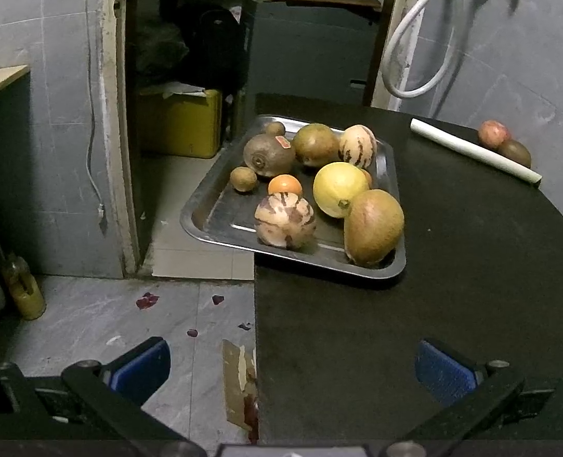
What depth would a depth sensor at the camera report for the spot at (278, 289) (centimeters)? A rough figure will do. 31 centimeters
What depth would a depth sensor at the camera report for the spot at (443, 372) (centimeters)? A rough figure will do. 11 centimeters
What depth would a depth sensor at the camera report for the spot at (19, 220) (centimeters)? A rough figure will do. 107 centimeters
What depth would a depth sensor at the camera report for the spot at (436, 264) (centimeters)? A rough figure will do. 36 centimeters
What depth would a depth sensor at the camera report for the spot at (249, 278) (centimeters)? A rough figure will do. 134 centimeters
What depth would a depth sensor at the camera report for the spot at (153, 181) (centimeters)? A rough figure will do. 173 centimeters
